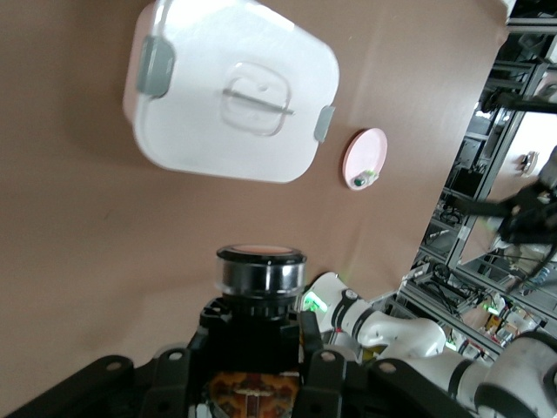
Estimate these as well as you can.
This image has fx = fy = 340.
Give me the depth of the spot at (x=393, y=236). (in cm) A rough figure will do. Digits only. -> 135
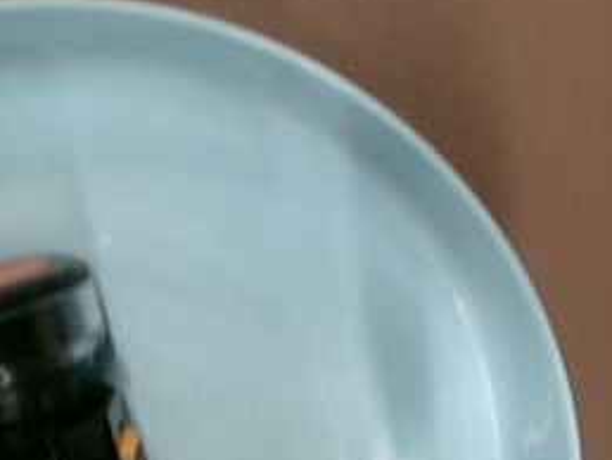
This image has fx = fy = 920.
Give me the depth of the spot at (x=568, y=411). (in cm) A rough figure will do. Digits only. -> 16
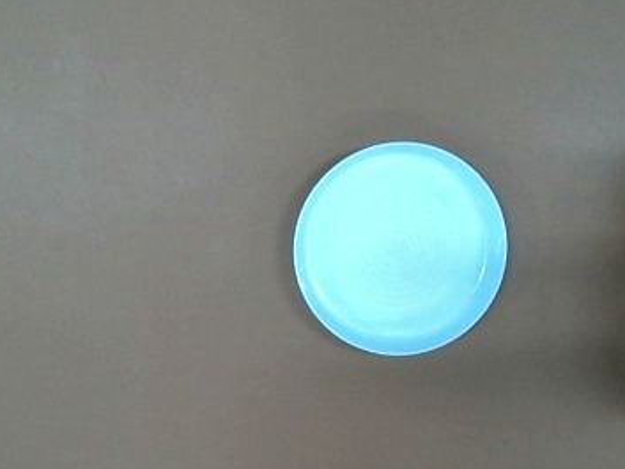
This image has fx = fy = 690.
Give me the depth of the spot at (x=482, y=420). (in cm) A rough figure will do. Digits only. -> 63
